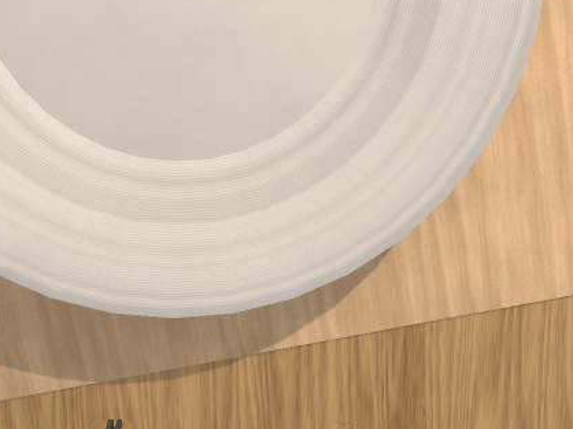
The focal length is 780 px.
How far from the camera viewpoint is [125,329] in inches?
10.54

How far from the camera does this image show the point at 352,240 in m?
0.247

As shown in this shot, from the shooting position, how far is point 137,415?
276mm

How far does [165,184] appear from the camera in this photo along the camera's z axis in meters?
0.251

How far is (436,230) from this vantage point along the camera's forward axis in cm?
27.0

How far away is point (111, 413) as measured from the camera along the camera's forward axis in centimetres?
27.5

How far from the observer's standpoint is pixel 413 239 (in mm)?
270

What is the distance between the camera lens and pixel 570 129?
0.873 ft
